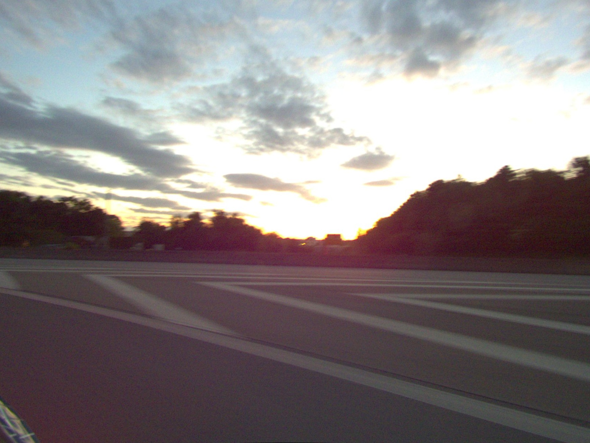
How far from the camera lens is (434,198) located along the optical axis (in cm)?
6644

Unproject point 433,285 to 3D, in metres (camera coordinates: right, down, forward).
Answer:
(3.69, 1.67, 9.94)

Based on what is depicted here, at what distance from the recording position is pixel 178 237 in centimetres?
6955

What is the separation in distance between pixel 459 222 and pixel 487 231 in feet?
13.9

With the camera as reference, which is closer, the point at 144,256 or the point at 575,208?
the point at 144,256

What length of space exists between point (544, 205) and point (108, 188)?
62758 mm

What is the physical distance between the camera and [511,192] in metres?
63.2

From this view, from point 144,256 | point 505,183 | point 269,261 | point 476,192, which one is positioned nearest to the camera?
point 269,261

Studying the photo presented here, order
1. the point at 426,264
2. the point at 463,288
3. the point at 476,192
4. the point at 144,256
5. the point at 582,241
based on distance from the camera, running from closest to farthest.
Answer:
the point at 463,288
the point at 426,264
the point at 144,256
the point at 582,241
the point at 476,192

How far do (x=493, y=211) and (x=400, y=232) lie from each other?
48.3ft

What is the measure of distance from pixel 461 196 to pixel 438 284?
5874 cm

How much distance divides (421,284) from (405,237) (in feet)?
176

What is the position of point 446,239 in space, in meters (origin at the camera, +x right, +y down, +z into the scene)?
(22.88, 2.67, 56.31)

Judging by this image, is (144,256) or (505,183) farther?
(505,183)

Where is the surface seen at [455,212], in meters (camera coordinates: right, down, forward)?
(27.28, -1.52, 62.97)

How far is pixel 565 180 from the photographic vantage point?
162 ft

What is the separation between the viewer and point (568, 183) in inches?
1935

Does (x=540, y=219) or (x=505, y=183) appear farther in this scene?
(x=505, y=183)

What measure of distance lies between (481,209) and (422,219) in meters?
14.7

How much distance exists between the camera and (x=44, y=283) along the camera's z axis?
30.8 ft

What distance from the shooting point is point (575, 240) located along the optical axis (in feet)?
155

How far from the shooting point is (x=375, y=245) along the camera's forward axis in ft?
233

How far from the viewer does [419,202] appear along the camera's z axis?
6934 cm
